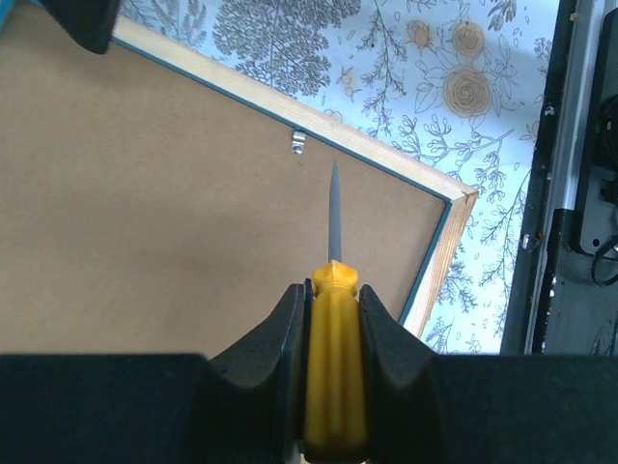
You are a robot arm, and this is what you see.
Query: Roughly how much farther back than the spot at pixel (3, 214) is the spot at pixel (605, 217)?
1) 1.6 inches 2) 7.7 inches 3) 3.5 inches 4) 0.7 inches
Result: 1
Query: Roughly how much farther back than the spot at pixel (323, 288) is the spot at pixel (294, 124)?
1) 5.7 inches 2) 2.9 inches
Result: 1
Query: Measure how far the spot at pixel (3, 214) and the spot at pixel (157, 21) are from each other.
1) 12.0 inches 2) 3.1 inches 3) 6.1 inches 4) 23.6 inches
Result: 3
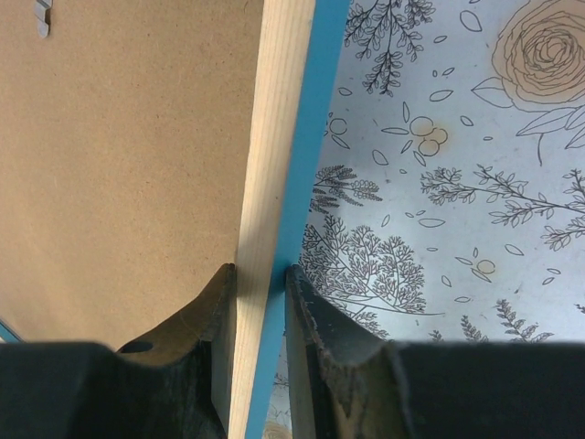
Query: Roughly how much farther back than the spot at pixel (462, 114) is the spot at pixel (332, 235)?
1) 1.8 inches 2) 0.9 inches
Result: 1
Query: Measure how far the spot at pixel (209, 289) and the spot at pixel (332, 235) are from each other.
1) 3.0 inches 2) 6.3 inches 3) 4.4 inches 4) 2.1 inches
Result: 3
